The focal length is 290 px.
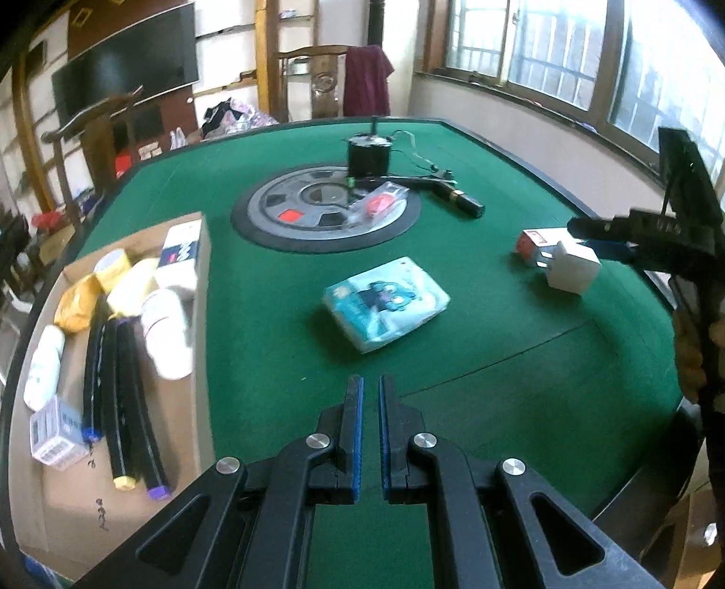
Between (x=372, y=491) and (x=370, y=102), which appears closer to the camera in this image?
(x=372, y=491)

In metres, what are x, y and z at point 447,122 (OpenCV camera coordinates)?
(0.225, -0.468, 0.664)

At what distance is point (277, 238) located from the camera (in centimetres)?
27.3

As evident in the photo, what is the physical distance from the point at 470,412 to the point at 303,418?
10.1 cm

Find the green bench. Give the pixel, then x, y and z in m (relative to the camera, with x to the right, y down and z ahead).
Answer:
(483,322), at (0.093, 0.021, 0.210)

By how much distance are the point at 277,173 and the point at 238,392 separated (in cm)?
32.8

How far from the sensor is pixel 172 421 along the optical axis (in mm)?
140

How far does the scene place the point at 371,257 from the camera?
0.257m

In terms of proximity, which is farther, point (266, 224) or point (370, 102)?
point (370, 102)

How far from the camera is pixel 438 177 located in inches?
14.43

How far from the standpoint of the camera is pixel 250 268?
0.242 metres

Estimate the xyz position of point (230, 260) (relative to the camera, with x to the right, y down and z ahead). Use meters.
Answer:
(-0.123, -0.033, 0.251)

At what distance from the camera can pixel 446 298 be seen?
7.97 inches

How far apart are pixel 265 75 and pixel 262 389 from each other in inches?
84.10

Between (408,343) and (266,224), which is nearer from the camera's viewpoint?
(408,343)

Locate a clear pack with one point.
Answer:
(377, 205)

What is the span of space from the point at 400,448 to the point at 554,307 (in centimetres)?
22.6

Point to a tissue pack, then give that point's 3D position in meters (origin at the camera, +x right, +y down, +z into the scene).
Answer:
[386, 300], at (0.016, 0.004, 0.191)

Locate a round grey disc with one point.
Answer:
[289, 205]

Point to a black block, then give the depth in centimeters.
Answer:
(367, 155), 33.5 centimeters

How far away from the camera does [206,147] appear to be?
0.520 metres

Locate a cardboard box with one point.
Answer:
(129, 497)

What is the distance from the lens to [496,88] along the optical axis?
116.2cm
